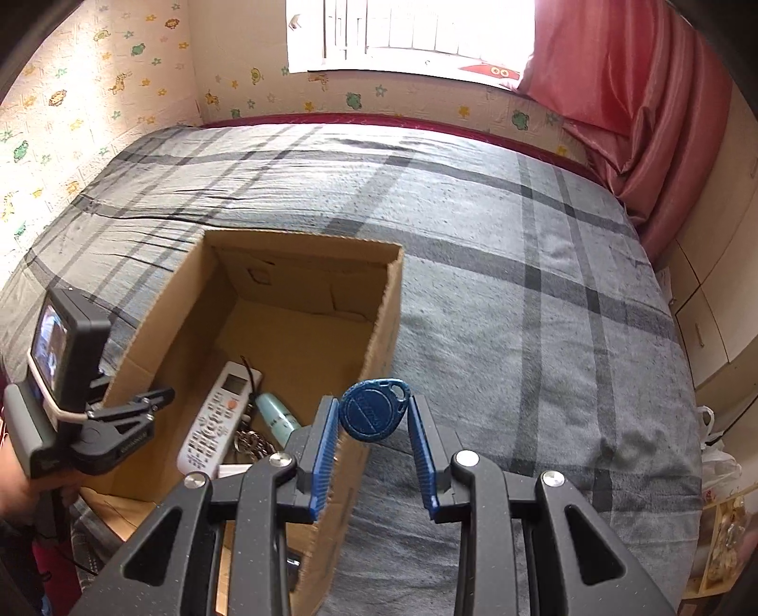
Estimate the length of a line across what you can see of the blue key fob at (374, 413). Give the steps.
Real size ≈ 2.7 cm
Edges: (374, 379), (374, 441)
Apparent size = 441 - 379 = 62 px
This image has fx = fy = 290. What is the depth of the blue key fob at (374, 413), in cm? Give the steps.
Distance from the camera = focal length * real size / apparent size = 290 * 2.7 / 62 = 12.6 cm
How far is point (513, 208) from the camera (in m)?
0.505
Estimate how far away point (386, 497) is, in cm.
22.8
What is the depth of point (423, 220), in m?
0.467
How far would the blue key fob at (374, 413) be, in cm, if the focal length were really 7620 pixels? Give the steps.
Distance from the camera = focal length * real size / apparent size = 7620 * 2.7 / 62 = 331.8 cm
